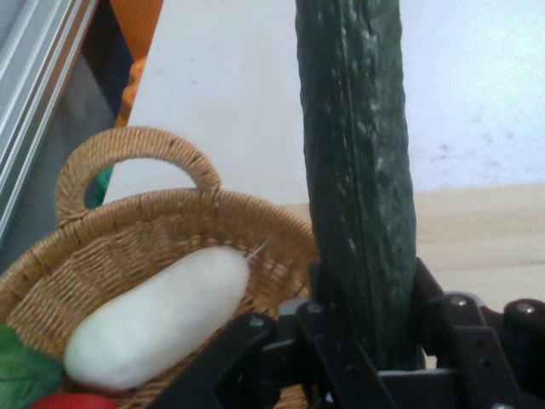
The Euclidean distance from the basket at [103, 250] to the white vegetable at [150, 327] measures 80mm.
Of the cucumber at [349, 38] and the white vegetable, the one sitting further away is the white vegetable.
Measured across, the white vegetable comes to 56mm.
The span of the white vegetable along its longest direction is 131mm.
The distance between the lens and the basket is 373mm.
